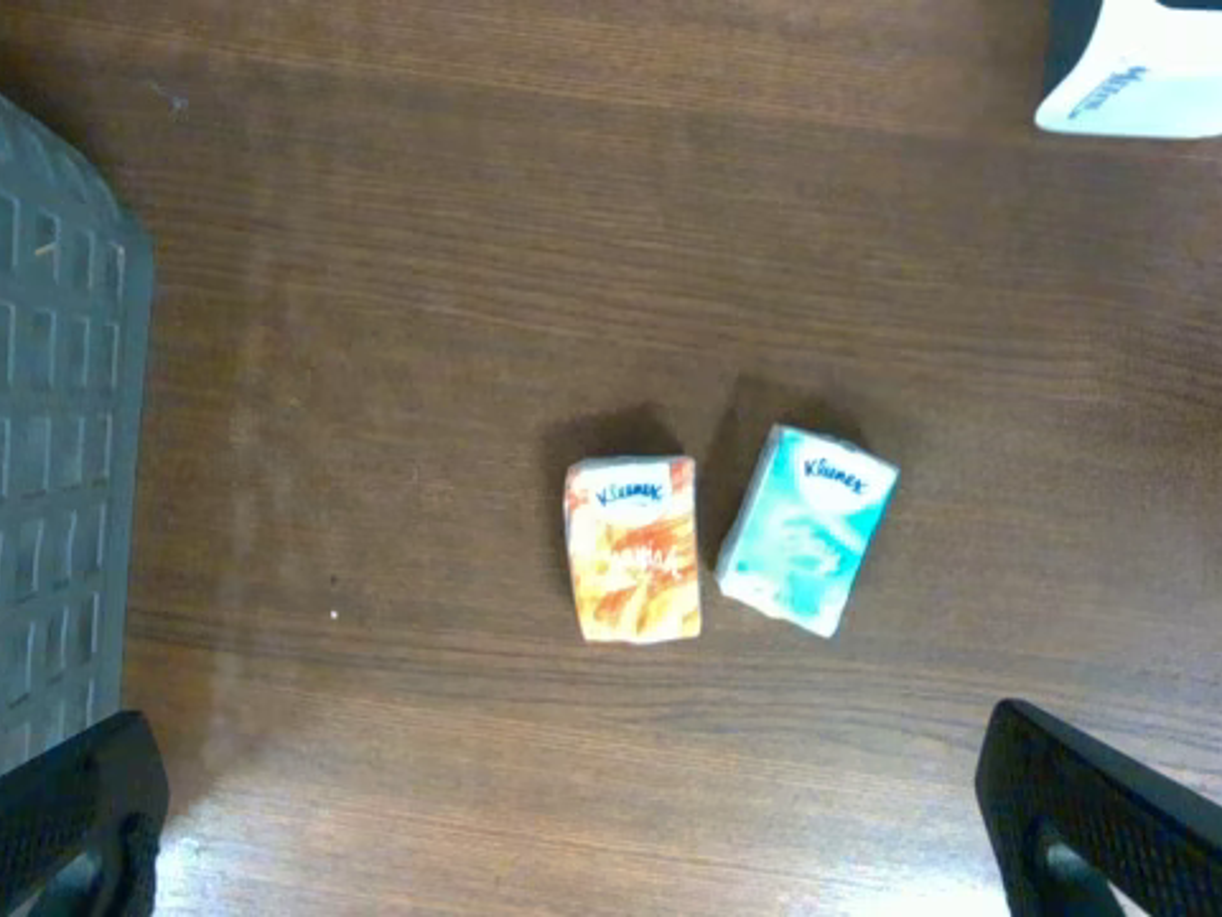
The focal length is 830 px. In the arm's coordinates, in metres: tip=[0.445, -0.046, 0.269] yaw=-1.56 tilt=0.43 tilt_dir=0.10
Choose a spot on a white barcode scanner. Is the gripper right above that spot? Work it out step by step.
White barcode scanner: pixel (1167, 67)
Where the gripper would land: (597, 527)
Error right in the image: about 0.208 m
Error up in the image: about 0.177 m
Image right, in the arm's axes = (cos(yaw), sin(yaw)) = (cos(-1.56), sin(-1.56)) = (0.011, -1.000)
Image up, in the arm's axes = (-sin(yaw), cos(yaw)) = (1.000, 0.011)
Move = error right * image right + error up * image up = 0.208 * (0.011, -1.000) + 0.177 * (1.000, 0.011) = (0.179, -0.206) m
Target = tip + move = (0.445, -0.046) + (0.179, -0.206) = (0.624, -0.252) m
Length of the move = sqrt(0.179^2 + (-0.206)^2) = 0.273 m
Lined up (within 0.02 m)? 0.273 >= 0.02, so no
